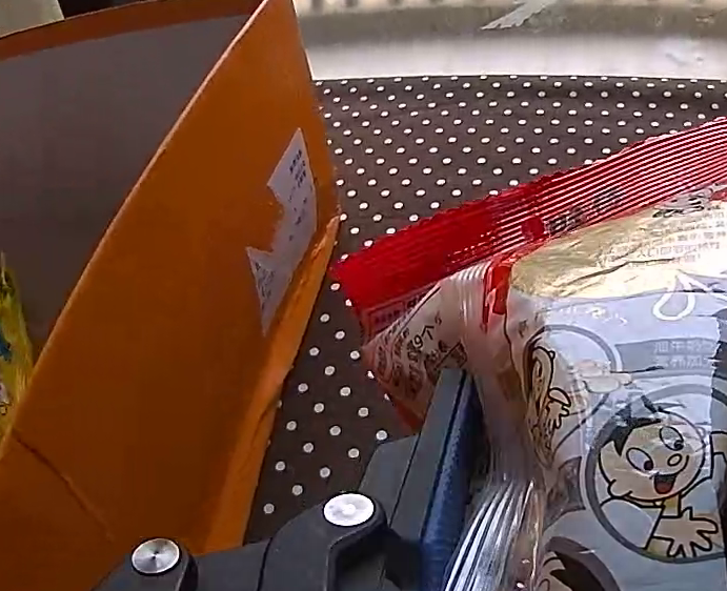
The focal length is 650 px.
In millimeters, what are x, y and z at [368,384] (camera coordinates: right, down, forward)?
(1, 32, 236)

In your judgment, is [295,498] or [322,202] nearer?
[295,498]

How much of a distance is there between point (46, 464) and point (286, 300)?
0.14 meters

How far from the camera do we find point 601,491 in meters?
0.07

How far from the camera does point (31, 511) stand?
0.357 feet

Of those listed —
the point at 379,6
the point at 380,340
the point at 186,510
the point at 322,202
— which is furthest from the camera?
the point at 379,6

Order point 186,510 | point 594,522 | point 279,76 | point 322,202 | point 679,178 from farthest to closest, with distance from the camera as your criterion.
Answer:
point 322,202 → point 279,76 → point 186,510 → point 679,178 → point 594,522

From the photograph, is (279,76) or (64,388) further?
(279,76)

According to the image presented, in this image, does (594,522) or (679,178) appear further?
(679,178)

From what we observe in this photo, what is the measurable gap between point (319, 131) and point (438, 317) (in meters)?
0.15

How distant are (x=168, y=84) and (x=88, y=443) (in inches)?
6.74

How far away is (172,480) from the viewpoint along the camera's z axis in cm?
16.3

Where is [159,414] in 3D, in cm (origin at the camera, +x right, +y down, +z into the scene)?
(-5.3, 3.0, 15.7)

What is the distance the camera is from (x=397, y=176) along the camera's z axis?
30.6 centimetres

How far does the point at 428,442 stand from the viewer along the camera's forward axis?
9.3 cm

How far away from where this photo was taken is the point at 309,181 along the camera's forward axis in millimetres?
244

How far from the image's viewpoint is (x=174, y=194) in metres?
0.16

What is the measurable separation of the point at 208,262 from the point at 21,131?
20.0cm

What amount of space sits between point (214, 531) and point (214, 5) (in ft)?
0.59

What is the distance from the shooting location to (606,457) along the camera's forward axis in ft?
0.23

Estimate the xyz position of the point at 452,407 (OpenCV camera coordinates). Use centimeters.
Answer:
(1.3, 1.7, 9.8)

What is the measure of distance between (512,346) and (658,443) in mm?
30

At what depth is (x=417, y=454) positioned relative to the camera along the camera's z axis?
9.1 centimetres
